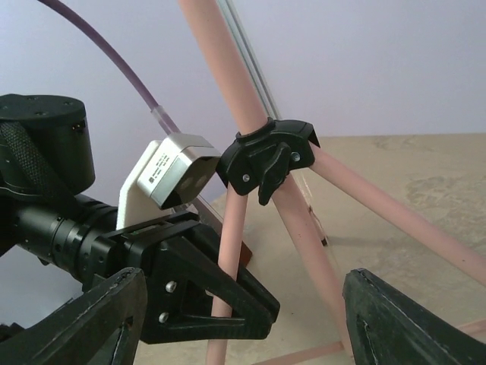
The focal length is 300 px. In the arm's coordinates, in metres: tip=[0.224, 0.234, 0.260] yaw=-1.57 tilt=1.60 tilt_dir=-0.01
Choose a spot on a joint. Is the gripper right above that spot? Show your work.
Joint: at (267, 157)
Going straight down, the gripper lands: below the image
Error right in the image ≈ 0.015 m
Error up in the image ≈ 0.093 m
Image right, in the arm's axes = (cos(yaw), sin(yaw)) = (cos(-1.57), sin(-1.57)) = (0.001, -1.000)
Image up, in the arm's axes = (-sin(yaw), cos(yaw)) = (1.000, 0.001)
Move = error right × image right + error up × image up = 0.015 × (0.001, -1.000) + 0.093 × (1.000, 0.001) = (0.093, -0.015) m
New position = tip + move = (0.224, 0.234) + (0.093, -0.015) = (0.317, 0.219) m
Length of the move = √(0.093² + (-0.015)²) = 0.094 m
Lined up (within 0.02 m)? 0.094 ≥ 0.02, so no
